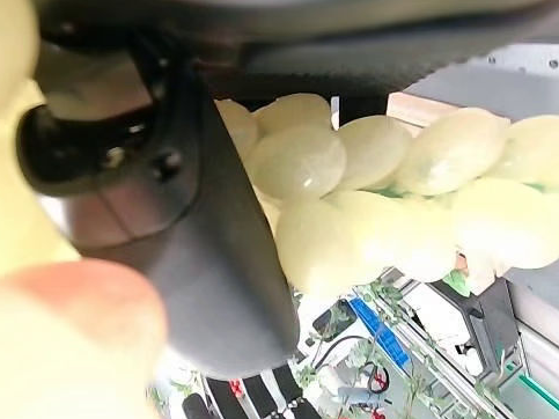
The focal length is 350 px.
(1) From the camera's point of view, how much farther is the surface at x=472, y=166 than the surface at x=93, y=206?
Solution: About 5.3 cm
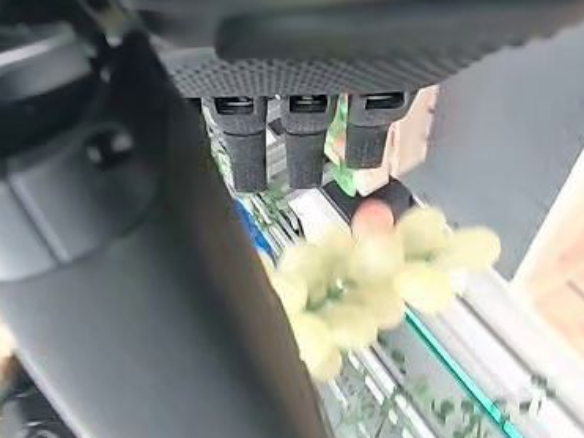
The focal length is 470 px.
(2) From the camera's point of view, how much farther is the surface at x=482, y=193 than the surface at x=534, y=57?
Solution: About 22.5 cm
